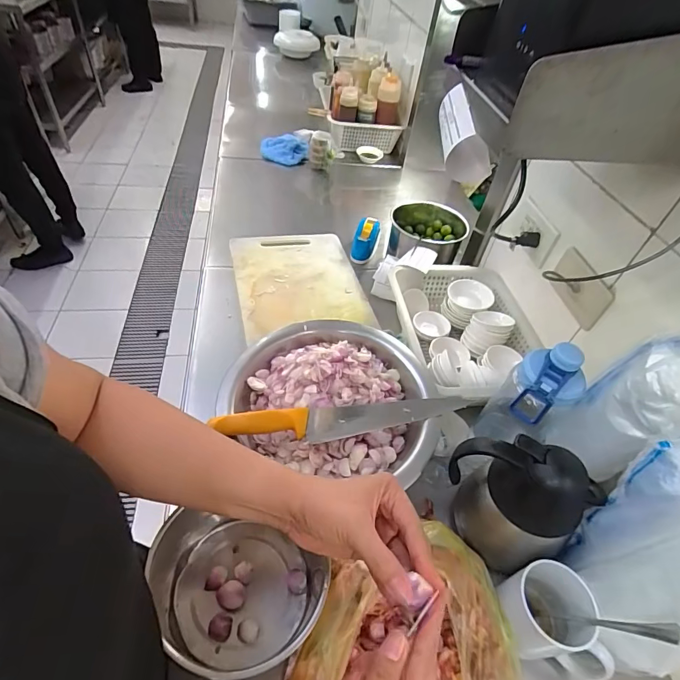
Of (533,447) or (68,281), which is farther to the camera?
(68,281)

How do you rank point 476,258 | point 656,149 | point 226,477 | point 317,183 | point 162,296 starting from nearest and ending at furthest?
point 226,477
point 656,149
point 476,258
point 317,183
point 162,296

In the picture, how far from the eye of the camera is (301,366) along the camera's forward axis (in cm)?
61.1

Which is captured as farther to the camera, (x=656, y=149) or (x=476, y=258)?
(x=476, y=258)

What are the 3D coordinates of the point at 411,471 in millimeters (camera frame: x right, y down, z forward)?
(92, 169, 527)

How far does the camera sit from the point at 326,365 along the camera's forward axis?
598 millimetres

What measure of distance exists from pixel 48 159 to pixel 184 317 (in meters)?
0.973

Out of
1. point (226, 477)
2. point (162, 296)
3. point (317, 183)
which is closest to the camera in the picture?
point (226, 477)

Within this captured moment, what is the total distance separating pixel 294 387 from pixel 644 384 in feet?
1.379

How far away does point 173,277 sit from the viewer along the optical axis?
2.156 m

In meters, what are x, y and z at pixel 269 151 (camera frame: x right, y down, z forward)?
(-0.217, -0.579, 1.264)

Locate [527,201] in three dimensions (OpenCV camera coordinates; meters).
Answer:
(0.326, -0.240, 0.714)

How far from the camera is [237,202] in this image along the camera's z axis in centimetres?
136.0

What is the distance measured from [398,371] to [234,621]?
1.287ft

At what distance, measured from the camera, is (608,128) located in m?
0.380

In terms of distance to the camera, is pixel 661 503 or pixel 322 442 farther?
pixel 322 442

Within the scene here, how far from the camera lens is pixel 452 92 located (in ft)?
1.498

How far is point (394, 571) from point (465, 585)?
204 mm

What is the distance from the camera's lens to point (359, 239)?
951mm

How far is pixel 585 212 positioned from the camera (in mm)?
621

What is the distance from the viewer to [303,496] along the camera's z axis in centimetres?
34.8

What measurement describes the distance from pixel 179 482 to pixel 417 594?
218 mm

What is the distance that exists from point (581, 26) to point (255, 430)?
53.0cm
